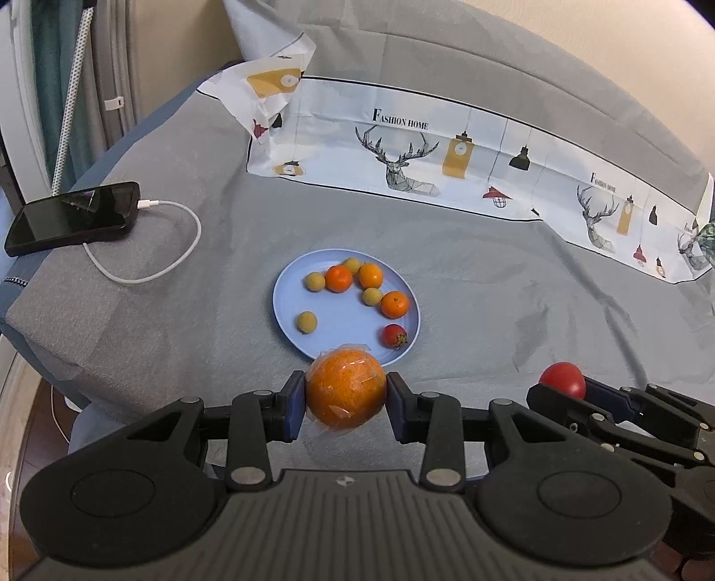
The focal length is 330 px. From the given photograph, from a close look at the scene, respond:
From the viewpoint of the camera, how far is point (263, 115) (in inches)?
22.17

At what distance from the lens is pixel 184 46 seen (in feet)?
2.086

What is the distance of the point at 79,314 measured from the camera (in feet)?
0.673

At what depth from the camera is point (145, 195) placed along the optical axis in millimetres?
296

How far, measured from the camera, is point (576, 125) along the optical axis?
1.981ft

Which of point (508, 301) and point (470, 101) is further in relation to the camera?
point (470, 101)

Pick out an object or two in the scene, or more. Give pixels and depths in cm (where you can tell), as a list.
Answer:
- small red tomato [394,336]: 41.1 cm
- black phone [74,217]: 23.5 cm
- white charging cable [199,233]
- light blue plate [286,300]: 42.9 cm

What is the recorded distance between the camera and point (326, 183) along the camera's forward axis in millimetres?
626

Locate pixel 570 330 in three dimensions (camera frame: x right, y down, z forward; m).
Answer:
(0.406, 0.056, 0.510)

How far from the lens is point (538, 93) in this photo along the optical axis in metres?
0.569

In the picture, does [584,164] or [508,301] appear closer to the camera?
[508,301]

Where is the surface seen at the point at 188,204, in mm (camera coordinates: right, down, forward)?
(-187, -111, 346)

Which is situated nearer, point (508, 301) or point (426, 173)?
point (508, 301)

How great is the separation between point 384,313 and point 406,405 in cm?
34.7

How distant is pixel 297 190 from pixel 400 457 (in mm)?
480

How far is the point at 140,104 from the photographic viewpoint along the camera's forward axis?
2.455 feet

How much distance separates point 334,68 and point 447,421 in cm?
70.5

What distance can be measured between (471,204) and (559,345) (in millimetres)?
361
